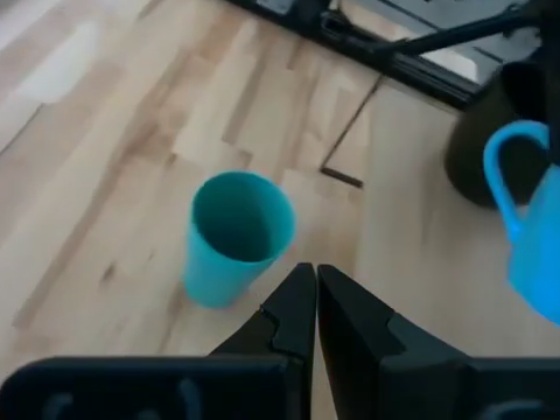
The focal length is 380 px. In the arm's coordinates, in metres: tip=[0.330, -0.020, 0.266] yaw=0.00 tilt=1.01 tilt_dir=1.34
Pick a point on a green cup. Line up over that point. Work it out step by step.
Green cup: pixel (236, 247)
Where the gripper would land: (188, 408)
Error right in the picture ≈ 0.022 m
Error up in the picture ≈ 0.136 m
Picture right, in the arm's axes = (cos(yaw), sin(yaw)) = (cos(0.00), sin(0.00)) = (1.000, 0.000)
Picture up, in the arm's axes = (-sin(yaw), cos(yaw)) = (0.000, 1.000)
Move = error right * picture right + error up * picture up = 0.022 * (1.000, 0.000) + 0.136 * (0.000, 1.000) = (0.022, 0.136) m
New position = tip + move = (0.330, -0.020) + (0.022, 0.136) = (0.352, 0.116) m
Distance to move = sqrt(0.022^2 + 0.136^2) = 0.138 m
Already lined up (within 0.02 m)? 0.138 >= 0.02, so no
